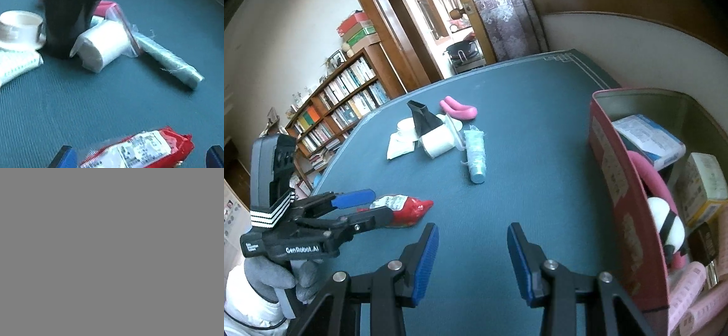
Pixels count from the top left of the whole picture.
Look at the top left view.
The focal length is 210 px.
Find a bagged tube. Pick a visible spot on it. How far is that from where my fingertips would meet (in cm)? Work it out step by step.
Where the fingertips would meet: pixel (140, 145), depth ≈ 13.1 cm
Bagged tube: pixel (168, 60), depth ≈ 21.6 cm
Ahead = object depth − fingertip depth = 21.6 − 13.1 = 8.5 cm
Right of the fingertips ≈ 2.9 cm
Down from the fingertips ≈ -6.7 cm
Total distance = √(ahead² + right² + down²) = √(8.5² + 2.9² + (-6.7)²) = 11.2 cm
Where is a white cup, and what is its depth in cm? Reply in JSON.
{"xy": [16, 27], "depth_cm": 18.5}
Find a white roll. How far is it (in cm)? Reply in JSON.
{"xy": [102, 50], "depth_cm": 18.9}
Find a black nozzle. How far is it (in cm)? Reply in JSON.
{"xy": [68, 19], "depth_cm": 19.4}
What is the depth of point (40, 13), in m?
0.26
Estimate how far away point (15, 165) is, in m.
0.13
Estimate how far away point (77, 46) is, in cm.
19.8
